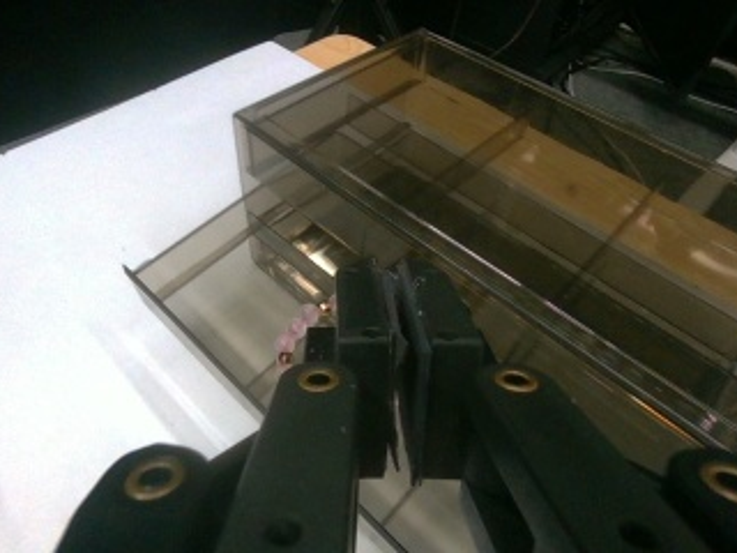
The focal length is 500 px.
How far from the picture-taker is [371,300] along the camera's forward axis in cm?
9.0

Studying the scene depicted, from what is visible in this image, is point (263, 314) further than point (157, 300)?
Yes

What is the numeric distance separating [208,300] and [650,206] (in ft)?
0.763

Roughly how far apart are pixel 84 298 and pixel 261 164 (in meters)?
0.137

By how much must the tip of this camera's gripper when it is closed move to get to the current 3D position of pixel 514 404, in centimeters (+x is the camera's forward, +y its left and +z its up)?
(-4.6, -1.7, -1.0)

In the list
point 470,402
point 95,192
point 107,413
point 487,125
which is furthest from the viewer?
point 95,192

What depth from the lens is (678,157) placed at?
230mm

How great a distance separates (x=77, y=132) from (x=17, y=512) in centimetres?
27.4

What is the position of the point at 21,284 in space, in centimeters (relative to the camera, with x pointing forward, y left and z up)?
(27.6, 20.1, -0.5)

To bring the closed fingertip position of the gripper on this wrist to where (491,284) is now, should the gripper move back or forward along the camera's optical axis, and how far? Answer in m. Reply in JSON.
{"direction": "forward", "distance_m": 0.062}

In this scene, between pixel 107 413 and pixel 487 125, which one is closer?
pixel 107 413

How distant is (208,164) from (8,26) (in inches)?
43.10

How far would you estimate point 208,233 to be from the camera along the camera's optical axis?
0.236 meters

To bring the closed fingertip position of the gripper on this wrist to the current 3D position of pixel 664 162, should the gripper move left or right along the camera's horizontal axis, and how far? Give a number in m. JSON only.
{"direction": "right", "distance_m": 0.132}

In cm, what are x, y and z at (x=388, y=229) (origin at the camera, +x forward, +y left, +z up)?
(19.2, -0.7, 1.8)

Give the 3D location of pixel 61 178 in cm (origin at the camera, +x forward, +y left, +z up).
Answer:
(33.2, 21.3, 6.8)

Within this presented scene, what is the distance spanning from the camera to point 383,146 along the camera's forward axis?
1.004ft

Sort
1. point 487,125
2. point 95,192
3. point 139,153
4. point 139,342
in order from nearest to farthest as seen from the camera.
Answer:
1. point 139,342
2. point 487,125
3. point 95,192
4. point 139,153

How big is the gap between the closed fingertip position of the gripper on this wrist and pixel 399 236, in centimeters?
8.0

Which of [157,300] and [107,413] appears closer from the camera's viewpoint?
[157,300]

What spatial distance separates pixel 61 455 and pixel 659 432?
0.241m

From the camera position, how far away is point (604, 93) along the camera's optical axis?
164.5 centimetres

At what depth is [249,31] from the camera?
4.935 feet

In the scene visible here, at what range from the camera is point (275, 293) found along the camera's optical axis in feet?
0.940

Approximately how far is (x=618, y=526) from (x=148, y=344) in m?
0.254

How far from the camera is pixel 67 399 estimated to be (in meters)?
0.237

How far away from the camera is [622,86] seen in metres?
1.675
